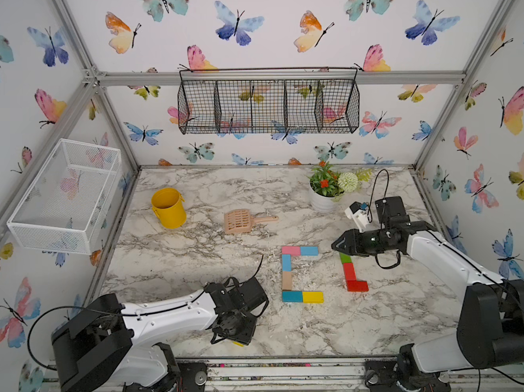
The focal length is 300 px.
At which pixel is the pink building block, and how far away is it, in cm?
(286, 250), 98.2 cm
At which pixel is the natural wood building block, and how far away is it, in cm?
(287, 277), 92.5 cm
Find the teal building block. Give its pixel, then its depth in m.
(291, 296), 0.890 m
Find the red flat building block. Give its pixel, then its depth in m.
(349, 272), 0.937 m
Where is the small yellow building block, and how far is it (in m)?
(309, 297), 0.885 m
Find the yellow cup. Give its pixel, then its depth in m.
(168, 204), 0.985 m
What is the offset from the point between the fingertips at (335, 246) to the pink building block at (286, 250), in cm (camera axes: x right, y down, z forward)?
-13.6, 3.1, 10.8
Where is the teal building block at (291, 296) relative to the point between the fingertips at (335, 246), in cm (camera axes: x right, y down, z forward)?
-12.8, 15.1, 1.7
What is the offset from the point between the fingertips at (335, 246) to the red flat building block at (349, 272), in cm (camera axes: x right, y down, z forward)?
5.9, 9.2, 6.4
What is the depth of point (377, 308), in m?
0.870
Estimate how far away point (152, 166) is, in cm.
126.3
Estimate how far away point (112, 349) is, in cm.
41.3
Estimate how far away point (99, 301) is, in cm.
45.5
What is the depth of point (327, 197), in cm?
97.8
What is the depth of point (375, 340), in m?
0.817
